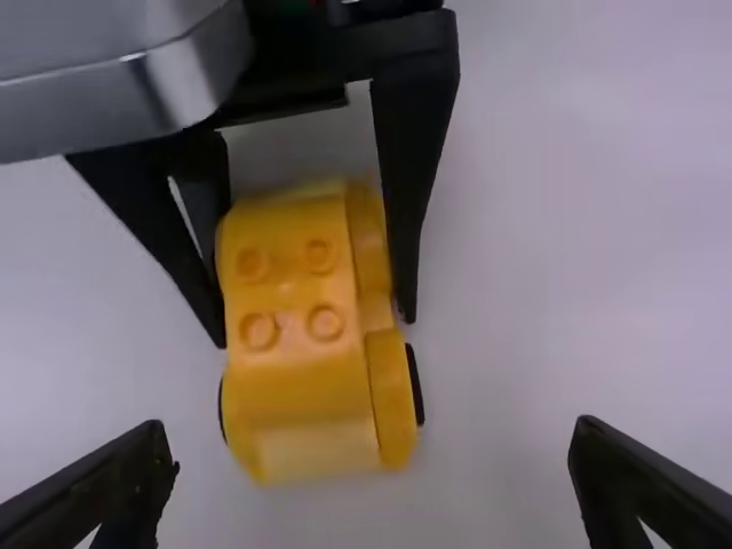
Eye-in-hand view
The picture puts the yellow car @ 305,378 at a depth of 110 mm.
The camera is separated from the spot at pixel 517,181 by 178 mm.
Measured from the camera, the spot at pixel 129,247 is 179 mm away.
Straight-line distance, the spot at pixel 523,294 to the yellow car @ 305,378: 94 mm.
The estimated depth of the spot at pixel 634,367 from the camera is 157 mm.
